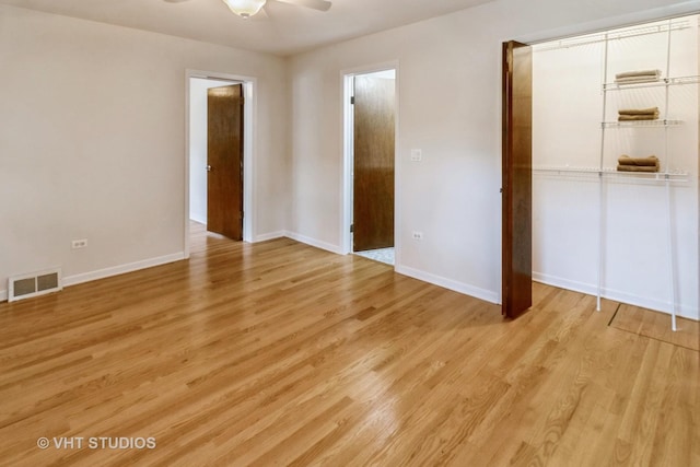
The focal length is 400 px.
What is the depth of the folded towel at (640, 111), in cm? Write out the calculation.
Opposite edges: (618, 113), (658, 110)
True span ≈ 31.6 cm
Span in the image = √((658 - 618)² + (113 - 110)²) = 40 px
Distance from the camera = focal length × true span / span in the image = 400 × 31.6 / 40 = 316.0 cm
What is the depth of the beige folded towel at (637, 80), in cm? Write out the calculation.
Opposite edges: (614, 81), (660, 78)
True span ≈ 35.7 cm
Span in the image = √((660 - 614)² + (81 - 78)²) = 46 px
Distance from the camera = focal length × true span / span in the image = 400 × 35.7 / 46 = 310.4 cm
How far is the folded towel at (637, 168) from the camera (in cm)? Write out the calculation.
Opposite edges: (616, 168), (658, 169)
True span ≈ 33.4 cm
Span in the image = √((658 - 616)² + (169 - 168)²) = 42 px
Distance from the camera = focal length × true span / span in the image = 400 × 33.4 / 42 = 318.1 cm
